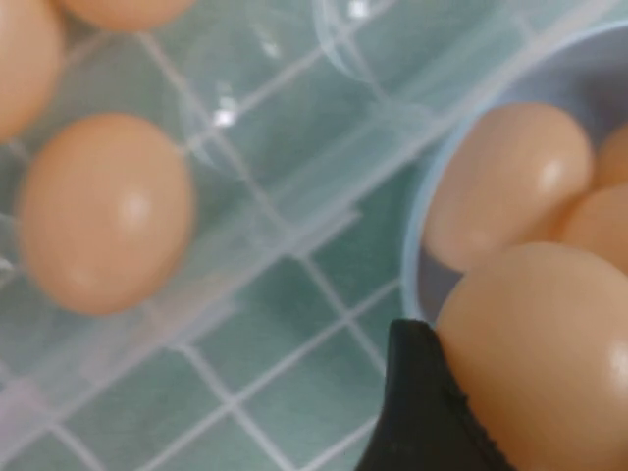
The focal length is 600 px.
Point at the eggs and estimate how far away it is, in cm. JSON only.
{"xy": [103, 211], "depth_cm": 13.9}
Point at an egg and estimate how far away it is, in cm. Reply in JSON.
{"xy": [550, 353], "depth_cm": 10.0}
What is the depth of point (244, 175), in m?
0.18
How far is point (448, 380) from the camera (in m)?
0.09
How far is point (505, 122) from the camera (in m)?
0.15
